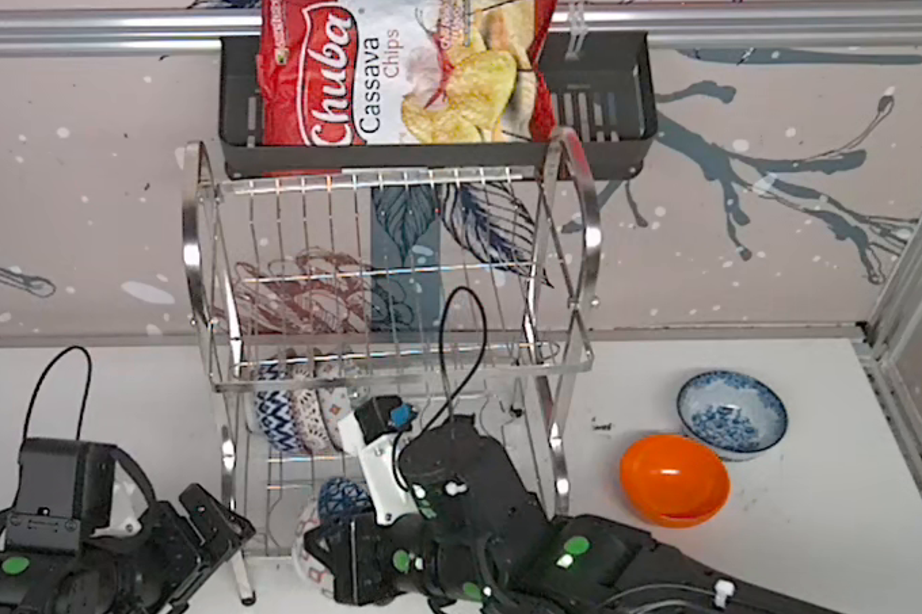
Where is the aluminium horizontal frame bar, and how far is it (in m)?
(576, 21), 0.937 m
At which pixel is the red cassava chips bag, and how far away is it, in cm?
(339, 68), 90.8 cm
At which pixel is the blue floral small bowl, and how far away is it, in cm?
(736, 412), 114.5 cm
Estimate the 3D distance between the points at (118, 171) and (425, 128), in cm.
38.9
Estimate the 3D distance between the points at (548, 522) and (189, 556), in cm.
27.1
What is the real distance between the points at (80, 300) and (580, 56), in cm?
66.6
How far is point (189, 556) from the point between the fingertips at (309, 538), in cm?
10.6
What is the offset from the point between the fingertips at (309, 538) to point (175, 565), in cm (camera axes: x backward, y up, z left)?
5.7, -1.4, 9.8
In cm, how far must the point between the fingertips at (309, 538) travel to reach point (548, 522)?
22.8
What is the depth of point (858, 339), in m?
1.274
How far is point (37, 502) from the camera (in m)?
0.648
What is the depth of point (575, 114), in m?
0.976
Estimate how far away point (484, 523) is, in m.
0.616
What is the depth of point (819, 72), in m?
1.020
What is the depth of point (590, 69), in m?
0.965
